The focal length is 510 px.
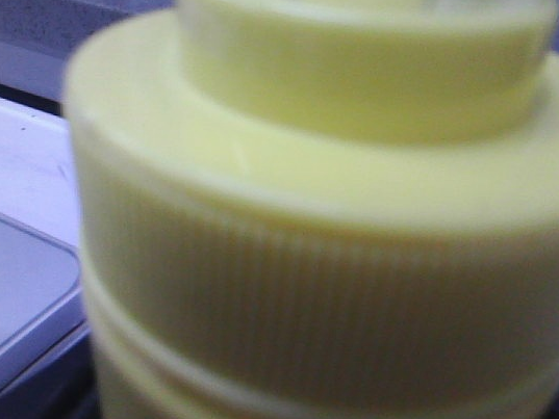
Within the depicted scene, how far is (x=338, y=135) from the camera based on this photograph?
0.070m

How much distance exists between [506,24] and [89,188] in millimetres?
92

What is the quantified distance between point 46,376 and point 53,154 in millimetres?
310

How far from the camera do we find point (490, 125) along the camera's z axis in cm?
8.2

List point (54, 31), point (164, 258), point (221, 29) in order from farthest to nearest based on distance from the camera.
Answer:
point (54, 31) → point (221, 29) → point (164, 258)

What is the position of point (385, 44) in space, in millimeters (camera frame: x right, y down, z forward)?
(15, -23, 71)

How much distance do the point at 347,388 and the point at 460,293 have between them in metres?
0.015

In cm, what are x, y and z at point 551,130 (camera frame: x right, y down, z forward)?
(5.1, -1.5, 9.7)

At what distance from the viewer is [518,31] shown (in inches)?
4.55

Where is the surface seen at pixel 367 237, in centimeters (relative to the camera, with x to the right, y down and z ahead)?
(0.9, 0.3, 5.2)

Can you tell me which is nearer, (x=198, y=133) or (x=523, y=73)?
(x=198, y=133)

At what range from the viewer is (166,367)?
2.26 inches

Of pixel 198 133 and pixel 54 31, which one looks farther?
pixel 54 31

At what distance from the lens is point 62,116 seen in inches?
16.17

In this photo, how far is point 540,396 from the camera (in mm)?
77

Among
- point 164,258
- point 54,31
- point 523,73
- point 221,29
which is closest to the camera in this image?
point 164,258

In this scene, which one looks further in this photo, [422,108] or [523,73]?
[523,73]

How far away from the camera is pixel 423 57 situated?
0.243ft

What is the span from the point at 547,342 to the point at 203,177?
63 millimetres

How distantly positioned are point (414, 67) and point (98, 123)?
0.045 meters

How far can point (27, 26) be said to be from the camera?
0.378 metres

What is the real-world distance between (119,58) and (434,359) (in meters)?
0.077

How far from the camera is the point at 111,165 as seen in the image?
6.4cm
